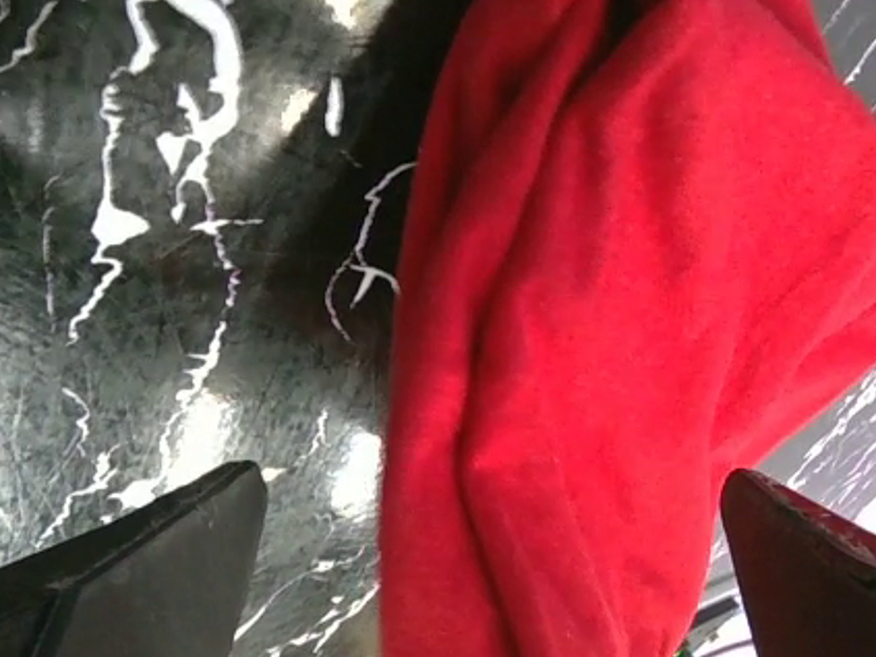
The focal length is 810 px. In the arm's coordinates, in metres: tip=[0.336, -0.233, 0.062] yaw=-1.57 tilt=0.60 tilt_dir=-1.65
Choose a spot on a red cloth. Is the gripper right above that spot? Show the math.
Red cloth: pixel (672, 239)
Where the gripper would land: (491, 481)
Offset right in the picture ≈ 0.044 m
Offset up in the picture ≈ 0.031 m
Picture right, in the arm's axes = (cos(yaw), sin(yaw)) = (cos(-1.57), sin(-1.57)) = (0.001, -1.000)
Picture up, in the arm's axes = (-sin(yaw), cos(yaw)) = (1.000, 0.001)
Move = offset right × picture right + offset up × picture up = 0.044 × (0.001, -1.000) + 0.031 × (1.000, 0.001) = (0.031, -0.044) m
Goal = tip + move = (0.336, -0.233) + (0.031, -0.044) = (0.367, -0.277) m
Distance to move = √(0.031² + (-0.044)²) = 0.054 m
Lined up (within 0.02 m)? 0.054 ≥ 0.02, so no
